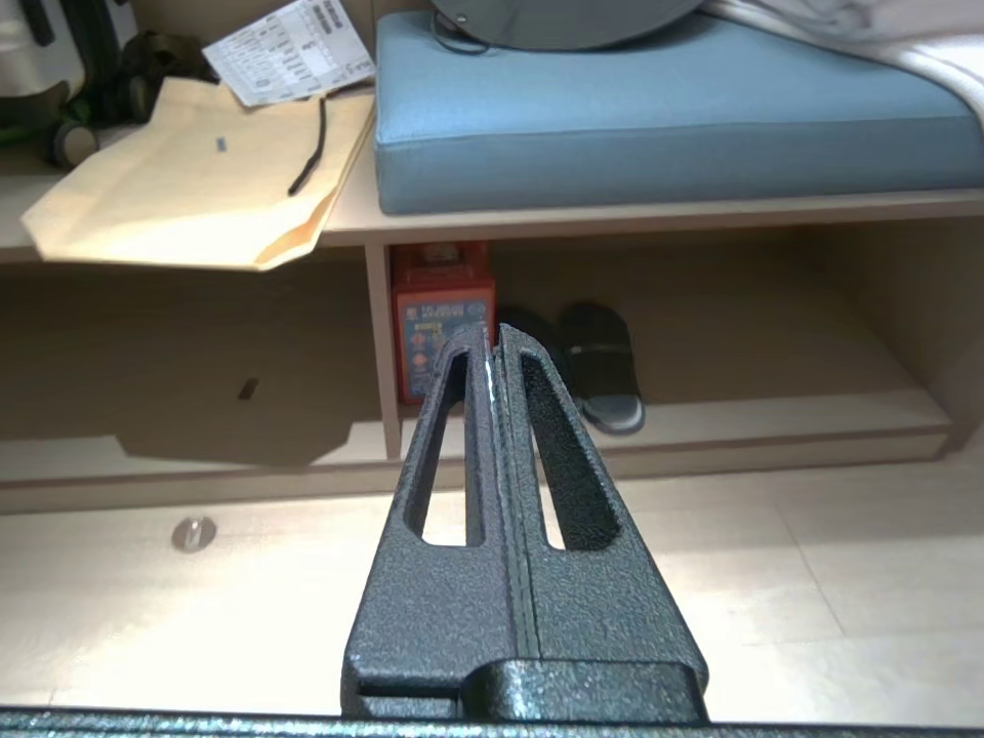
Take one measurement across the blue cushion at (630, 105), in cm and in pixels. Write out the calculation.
True span ≈ 58.4 cm
Endpoints: (377, 113), (953, 95)
Span in the image = √((953 - 377)² + (113 - 95)²) = 576 px
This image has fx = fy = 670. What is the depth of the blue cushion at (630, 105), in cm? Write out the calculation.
Depth = focal length · true span / span in the image = 670 · 58.4 / 576 = 67.9 cm
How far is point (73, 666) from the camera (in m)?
0.775
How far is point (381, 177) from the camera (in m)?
0.667
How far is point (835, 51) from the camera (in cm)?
74.7
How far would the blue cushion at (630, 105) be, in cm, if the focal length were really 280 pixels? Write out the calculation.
Depth = focal length · true span / span in the image = 280 · 58.4 / 576 = 28.4 cm
